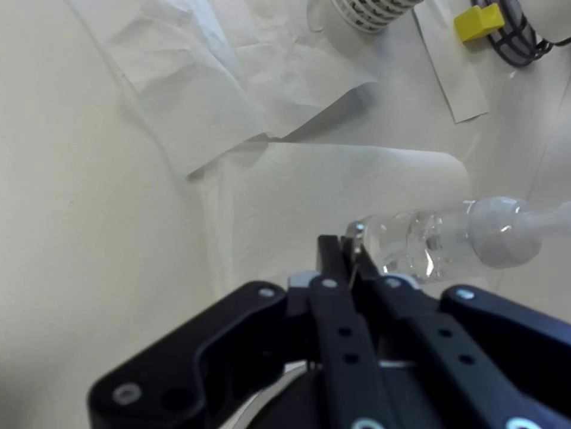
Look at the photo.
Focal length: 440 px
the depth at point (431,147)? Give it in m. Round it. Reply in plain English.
The depth at point (431,147) is 0.46 m.
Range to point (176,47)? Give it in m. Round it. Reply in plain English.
From the viewpoint of this photo, point (176,47) is 0.27 m away.
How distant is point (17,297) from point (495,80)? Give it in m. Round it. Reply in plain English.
In the real scene, point (495,80) and point (17,297) are separated by 0.58 m, point to point.
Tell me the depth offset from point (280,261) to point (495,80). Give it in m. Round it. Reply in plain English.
The range offset of point (495,80) beyond point (280,261) is 0.27 m.
